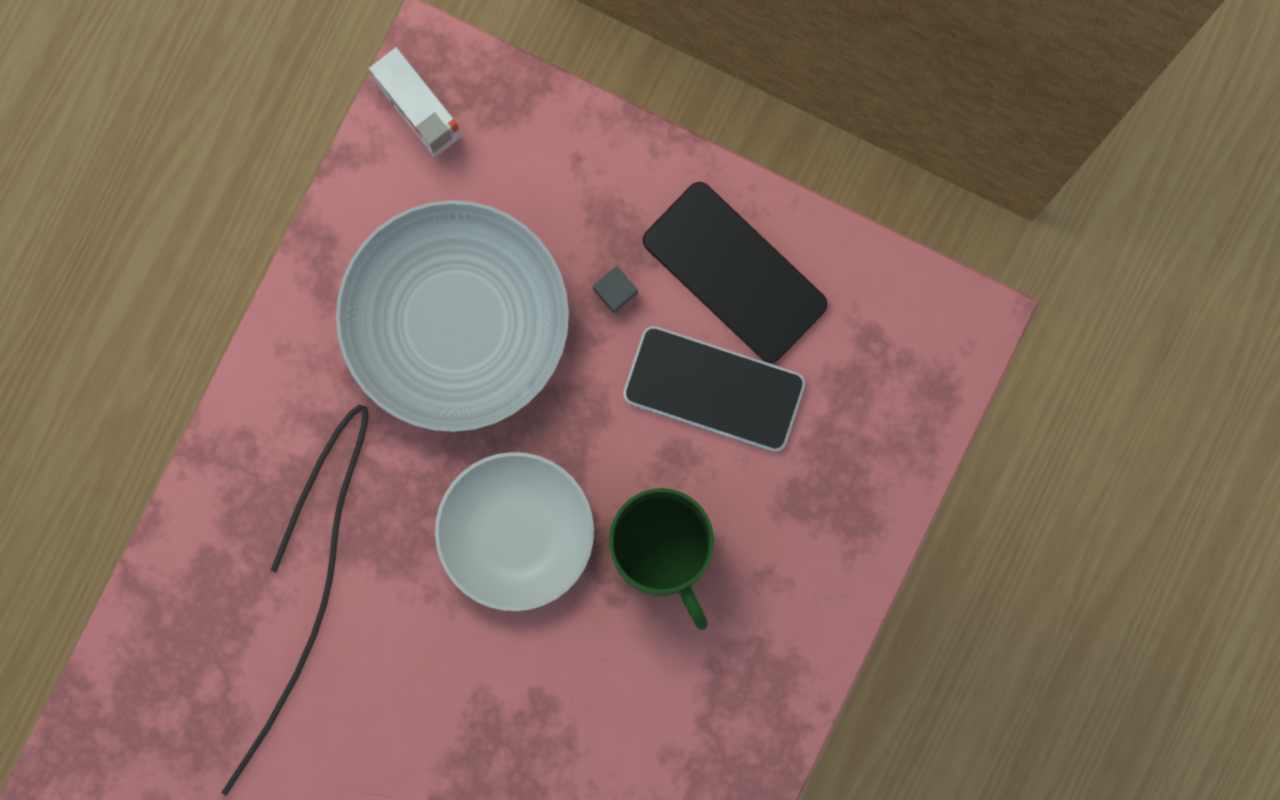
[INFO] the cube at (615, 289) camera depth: 2.4 m
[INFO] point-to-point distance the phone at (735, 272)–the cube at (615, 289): 0.1 m
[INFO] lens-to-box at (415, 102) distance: 2.4 m
